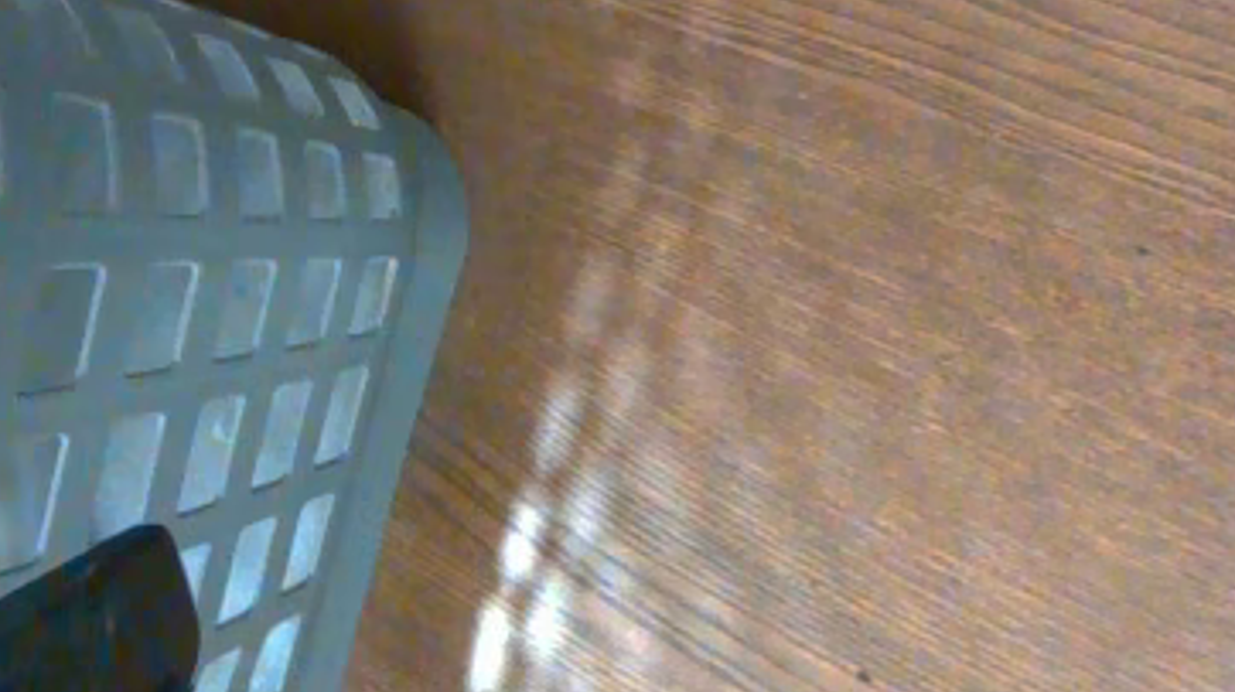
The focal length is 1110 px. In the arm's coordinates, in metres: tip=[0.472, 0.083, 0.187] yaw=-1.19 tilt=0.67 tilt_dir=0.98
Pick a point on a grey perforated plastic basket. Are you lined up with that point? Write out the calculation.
Grey perforated plastic basket: at (56, 223)
Going straight down, the gripper lands at: (1065, 390)
Error right in the picture ≈ -0.153 m
Error up in the picture ≈ 0.035 m
Picture right, in the arm's axes = (cos(yaw), sin(yaw)) = (cos(-1.19), sin(-1.19)) = (0.372, -0.928)
Picture up, in the arm's axes = (-sin(yaw), cos(yaw)) = (0.928, 0.372)
Move = error right × picture right + error up × picture up = -0.153 × (0.372, -0.928) + 0.035 × (0.928, 0.372) = (-0.024, 0.155) m
New position = tip + move = (0.472, 0.083) + (-0.024, 0.155) = (0.448, 0.238) m
Distance to move = √((-0.024)² + 0.155²) = 0.157 m
Lined up (within 0.02 m)? 0.157 ≥ 0.02, so no
